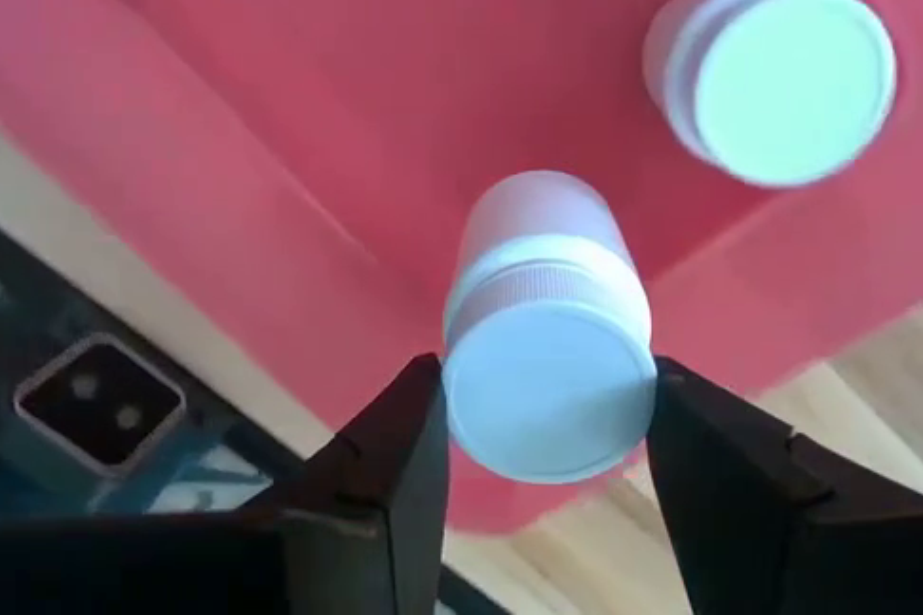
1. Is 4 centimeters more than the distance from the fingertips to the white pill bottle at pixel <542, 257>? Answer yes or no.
yes
